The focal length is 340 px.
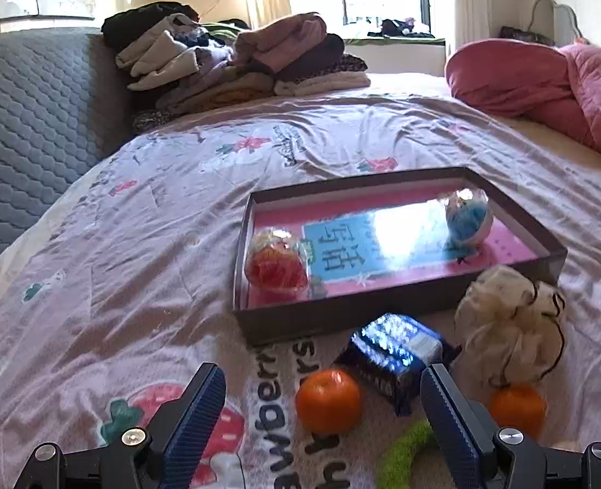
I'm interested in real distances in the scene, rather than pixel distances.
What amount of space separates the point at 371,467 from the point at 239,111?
957 mm

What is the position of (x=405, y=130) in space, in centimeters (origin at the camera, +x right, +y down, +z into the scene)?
(21.5, -24.4, 65.2)

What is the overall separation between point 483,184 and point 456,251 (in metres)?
0.142

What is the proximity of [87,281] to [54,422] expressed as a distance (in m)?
0.205

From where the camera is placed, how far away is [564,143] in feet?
1.983

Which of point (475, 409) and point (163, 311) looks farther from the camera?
point (163, 311)

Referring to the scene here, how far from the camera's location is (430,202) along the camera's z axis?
1.321ft

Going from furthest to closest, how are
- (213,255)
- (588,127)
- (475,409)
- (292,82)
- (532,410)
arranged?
(292,82) > (588,127) > (213,255) > (532,410) > (475,409)

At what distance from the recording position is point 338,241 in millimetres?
357

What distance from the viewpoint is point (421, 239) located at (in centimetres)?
33.7

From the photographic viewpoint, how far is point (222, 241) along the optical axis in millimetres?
390

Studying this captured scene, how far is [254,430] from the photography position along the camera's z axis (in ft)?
0.615

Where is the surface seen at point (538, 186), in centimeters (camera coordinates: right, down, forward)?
(36.2, -10.1, 41.7)

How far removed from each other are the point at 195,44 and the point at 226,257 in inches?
51.00

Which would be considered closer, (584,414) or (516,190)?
(584,414)

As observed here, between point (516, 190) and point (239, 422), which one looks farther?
point (516, 190)

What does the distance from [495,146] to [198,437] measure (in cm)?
68.5

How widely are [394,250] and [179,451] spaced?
0.950 ft

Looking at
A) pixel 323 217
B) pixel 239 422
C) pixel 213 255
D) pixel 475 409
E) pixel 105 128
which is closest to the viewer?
pixel 475 409

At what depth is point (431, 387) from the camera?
9.8cm

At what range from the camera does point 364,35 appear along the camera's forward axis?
2621mm

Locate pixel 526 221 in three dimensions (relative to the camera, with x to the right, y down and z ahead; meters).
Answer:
(0.243, -0.031, 0.305)

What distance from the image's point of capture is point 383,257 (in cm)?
32.0
